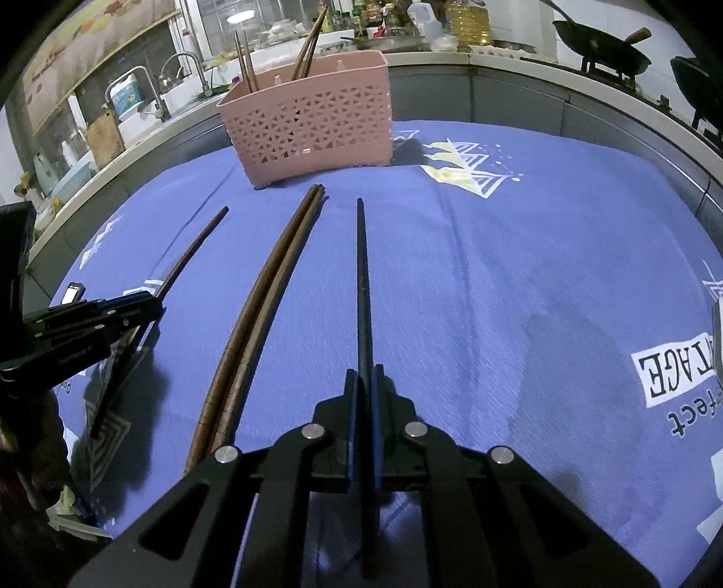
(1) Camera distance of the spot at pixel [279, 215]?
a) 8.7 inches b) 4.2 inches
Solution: a
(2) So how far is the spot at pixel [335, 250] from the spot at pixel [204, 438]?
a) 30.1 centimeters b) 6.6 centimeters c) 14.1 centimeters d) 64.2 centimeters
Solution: c
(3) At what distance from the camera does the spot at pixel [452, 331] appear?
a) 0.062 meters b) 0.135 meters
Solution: b
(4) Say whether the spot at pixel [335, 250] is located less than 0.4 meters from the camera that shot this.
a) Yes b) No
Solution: a
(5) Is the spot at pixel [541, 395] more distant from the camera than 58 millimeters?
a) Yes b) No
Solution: a
